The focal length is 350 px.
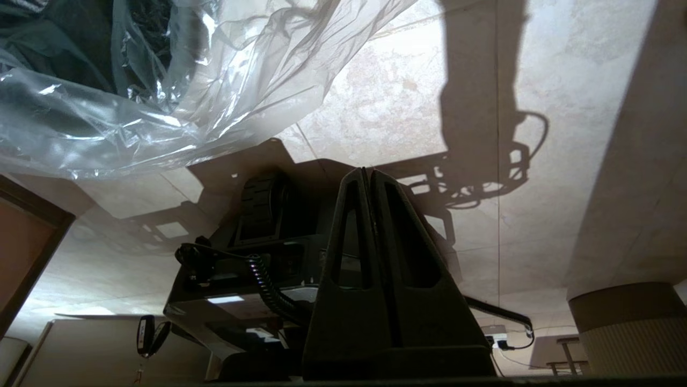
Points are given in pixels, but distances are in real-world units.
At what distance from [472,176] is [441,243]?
0.252 metres

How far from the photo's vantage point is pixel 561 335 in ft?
4.640

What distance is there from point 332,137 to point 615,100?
43.4cm

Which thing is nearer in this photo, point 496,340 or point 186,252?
point 186,252

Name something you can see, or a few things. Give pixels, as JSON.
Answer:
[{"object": "bag", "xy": [81, 123]}]

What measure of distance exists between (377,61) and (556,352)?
170.5 centimetres

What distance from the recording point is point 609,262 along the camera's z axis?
915mm

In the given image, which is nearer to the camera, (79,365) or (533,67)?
(533,67)

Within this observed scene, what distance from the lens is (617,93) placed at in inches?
19.84

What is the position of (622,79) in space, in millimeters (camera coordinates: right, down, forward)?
(394, -162, 486)

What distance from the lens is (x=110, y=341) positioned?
1.291 meters

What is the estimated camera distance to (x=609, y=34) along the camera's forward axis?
0.435 metres

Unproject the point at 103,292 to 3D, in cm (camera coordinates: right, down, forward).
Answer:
(-80.4, 32.6, 114.9)

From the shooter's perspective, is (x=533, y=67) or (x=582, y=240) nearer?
(x=533, y=67)

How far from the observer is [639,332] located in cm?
94.8

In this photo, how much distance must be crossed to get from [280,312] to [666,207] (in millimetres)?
818

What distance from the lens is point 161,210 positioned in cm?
77.3

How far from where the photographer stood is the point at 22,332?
1.565 metres
